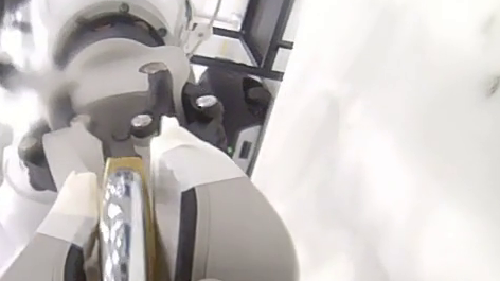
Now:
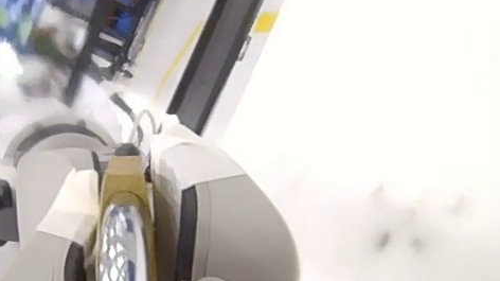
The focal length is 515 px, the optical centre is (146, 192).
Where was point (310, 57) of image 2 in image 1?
out of view
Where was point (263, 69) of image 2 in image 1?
out of view
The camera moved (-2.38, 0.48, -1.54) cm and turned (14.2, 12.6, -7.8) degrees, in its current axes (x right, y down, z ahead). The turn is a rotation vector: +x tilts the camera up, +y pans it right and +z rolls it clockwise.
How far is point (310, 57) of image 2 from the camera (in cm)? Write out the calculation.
In image 1: out of view, so can't triangulate
Depth by eye ≈ 43.2 cm
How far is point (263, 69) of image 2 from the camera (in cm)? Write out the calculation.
In image 1: out of view, so can't triangulate
Depth by eye ≈ 52.9 cm
